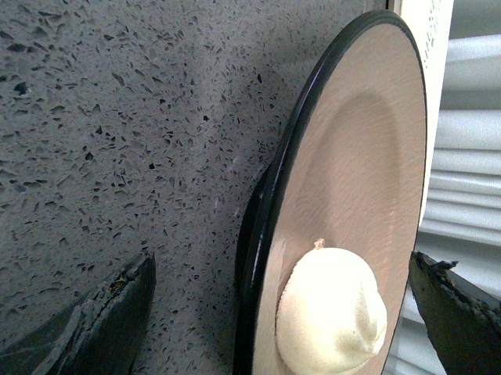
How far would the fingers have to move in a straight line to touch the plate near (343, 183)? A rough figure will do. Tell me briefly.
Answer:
Approximately 9 centimeters.
